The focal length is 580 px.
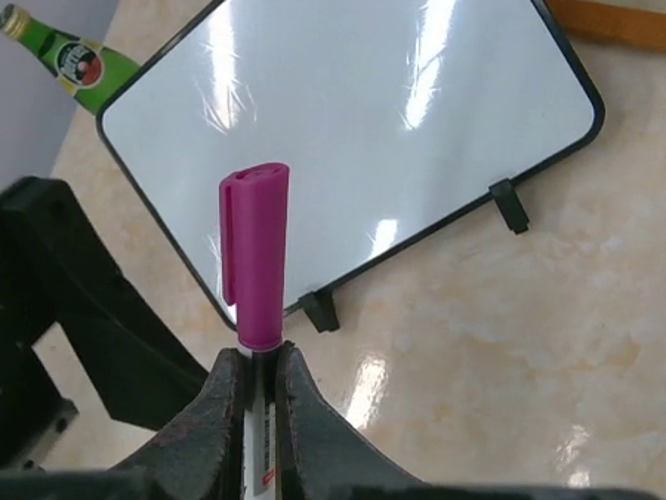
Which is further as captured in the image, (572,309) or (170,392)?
(572,309)

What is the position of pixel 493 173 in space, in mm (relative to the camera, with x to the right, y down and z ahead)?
(101, -48, 380)

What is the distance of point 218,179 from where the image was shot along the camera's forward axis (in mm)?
424

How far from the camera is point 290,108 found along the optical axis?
399 millimetres

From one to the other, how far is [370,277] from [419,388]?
0.091m

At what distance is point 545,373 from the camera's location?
35.7 centimetres

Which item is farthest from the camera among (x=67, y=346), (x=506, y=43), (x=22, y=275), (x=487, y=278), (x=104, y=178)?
(x=104, y=178)

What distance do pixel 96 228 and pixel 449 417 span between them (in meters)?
0.452

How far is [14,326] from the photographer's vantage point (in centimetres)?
18.0

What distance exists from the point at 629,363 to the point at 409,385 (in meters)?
0.133

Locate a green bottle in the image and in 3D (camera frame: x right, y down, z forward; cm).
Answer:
(65,56), at (-24.4, -17.7, 51.7)

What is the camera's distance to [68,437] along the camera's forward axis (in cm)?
55.8

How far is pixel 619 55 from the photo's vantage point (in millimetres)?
396

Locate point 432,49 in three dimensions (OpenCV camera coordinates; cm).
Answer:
(6.1, -12.3, 36.9)

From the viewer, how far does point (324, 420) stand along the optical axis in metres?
0.094

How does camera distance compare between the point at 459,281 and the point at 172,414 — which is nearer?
the point at 172,414

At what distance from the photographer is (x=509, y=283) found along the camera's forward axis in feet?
1.263

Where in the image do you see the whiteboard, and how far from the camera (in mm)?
(370,98), 385 mm

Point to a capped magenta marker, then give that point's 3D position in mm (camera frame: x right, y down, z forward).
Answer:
[255,253], at (-17, 1, 124)

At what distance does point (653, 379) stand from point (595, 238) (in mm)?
88
